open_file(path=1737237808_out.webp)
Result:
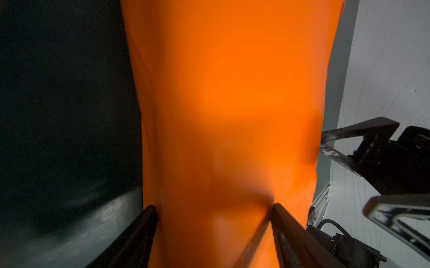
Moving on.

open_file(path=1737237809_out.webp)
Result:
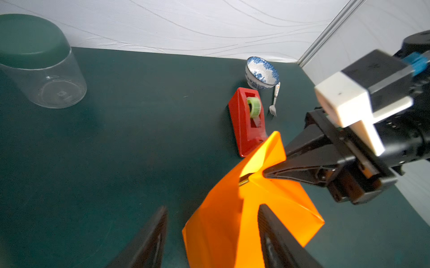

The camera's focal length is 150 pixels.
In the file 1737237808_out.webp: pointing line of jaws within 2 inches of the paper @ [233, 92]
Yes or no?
No.
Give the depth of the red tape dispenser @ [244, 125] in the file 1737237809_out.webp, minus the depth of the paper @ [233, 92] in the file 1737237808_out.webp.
11.2 inches.
